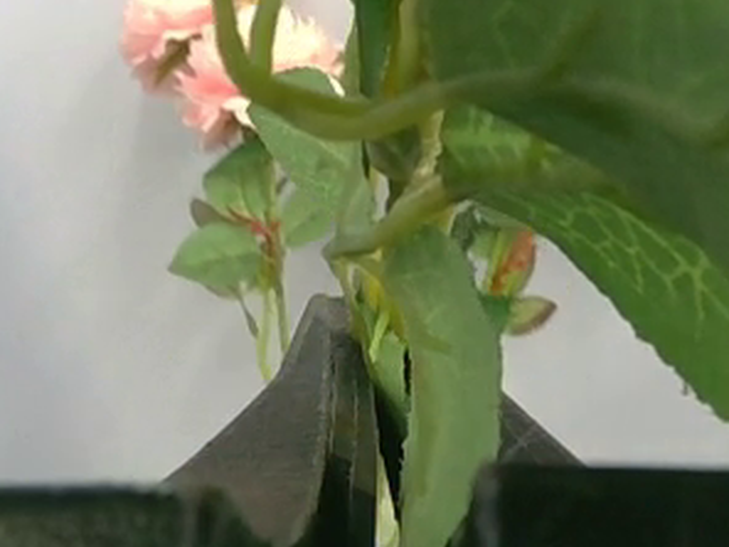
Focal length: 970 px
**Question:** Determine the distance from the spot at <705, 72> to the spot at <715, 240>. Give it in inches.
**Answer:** about 0.6 in

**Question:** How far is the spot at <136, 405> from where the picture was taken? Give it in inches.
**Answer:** about 26.3 in

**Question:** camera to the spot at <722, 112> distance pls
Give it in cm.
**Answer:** about 5.9 cm

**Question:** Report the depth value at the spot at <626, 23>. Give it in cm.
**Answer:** about 6.1 cm

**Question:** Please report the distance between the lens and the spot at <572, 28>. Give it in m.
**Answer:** about 0.065 m

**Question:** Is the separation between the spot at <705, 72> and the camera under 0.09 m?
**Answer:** yes

